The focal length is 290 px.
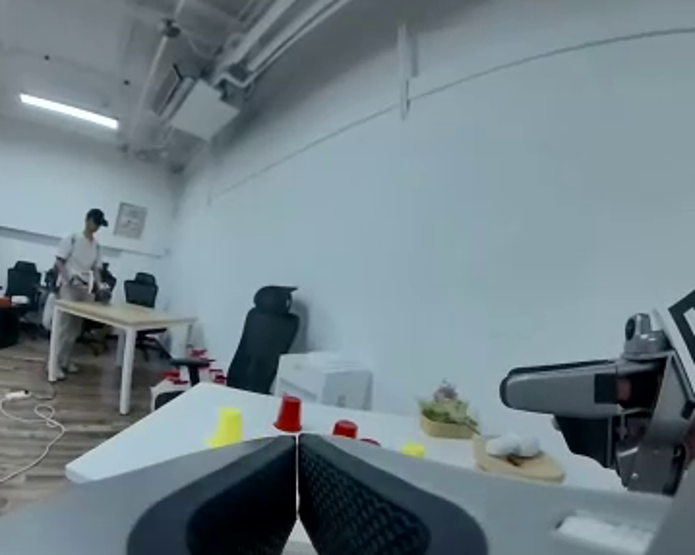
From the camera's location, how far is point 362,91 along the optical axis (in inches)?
64.74

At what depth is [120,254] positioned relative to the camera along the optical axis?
3.84 meters

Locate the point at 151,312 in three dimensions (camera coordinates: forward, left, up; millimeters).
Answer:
(2679, 2072, -370)

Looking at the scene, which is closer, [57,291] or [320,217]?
[320,217]

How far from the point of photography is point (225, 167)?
305.0cm

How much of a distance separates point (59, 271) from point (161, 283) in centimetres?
227.7

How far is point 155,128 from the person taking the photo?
341.5 centimetres

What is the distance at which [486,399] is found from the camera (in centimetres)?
94.3

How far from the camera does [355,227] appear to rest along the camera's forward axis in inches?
59.48

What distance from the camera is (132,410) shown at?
1.83m

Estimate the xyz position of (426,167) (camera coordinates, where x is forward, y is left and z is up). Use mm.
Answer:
(1273, -361, 490)

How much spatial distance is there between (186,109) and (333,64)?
1.66 meters

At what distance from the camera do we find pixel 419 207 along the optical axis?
4.169 feet

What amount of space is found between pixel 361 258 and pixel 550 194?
33.35 inches

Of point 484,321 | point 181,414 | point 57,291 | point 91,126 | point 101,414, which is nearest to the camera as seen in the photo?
point 181,414

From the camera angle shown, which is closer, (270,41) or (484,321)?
(484,321)

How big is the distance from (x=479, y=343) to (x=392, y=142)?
1038 mm

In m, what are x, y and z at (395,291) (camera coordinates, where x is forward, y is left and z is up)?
(1.280, -0.211, -0.058)

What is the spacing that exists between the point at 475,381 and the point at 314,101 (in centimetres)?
206.5

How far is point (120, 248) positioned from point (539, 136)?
518.4cm

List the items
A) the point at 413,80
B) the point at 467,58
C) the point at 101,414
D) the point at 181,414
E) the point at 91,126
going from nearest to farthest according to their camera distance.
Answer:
the point at 181,414 → the point at 467,58 → the point at 413,80 → the point at 101,414 → the point at 91,126

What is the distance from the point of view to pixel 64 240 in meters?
2.03

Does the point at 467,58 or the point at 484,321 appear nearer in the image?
the point at 484,321
